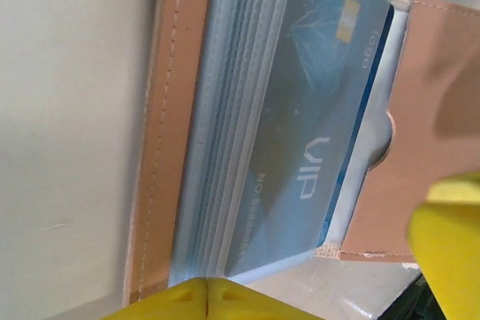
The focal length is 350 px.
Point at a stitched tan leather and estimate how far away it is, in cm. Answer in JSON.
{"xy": [438, 92], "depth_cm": 13.4}
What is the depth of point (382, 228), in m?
0.150
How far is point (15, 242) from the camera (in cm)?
7.1
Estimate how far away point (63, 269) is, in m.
0.081
